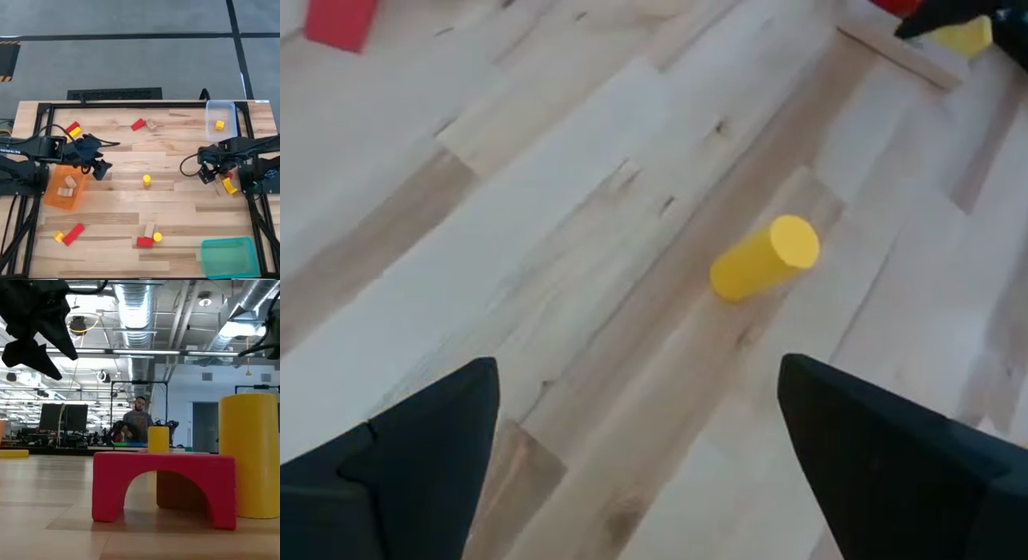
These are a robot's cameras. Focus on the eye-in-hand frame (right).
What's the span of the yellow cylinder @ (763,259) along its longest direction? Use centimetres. About 7 cm.
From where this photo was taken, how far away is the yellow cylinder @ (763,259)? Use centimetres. About 26 cm.
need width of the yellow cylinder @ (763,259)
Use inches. About 1 in.
